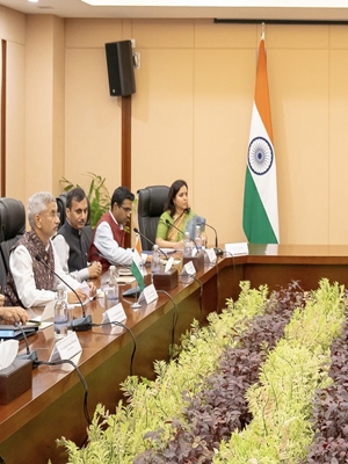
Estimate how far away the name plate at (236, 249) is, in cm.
603.5
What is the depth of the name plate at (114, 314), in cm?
345.3
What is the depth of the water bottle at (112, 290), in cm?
390.2
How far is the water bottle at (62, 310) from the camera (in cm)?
315.4
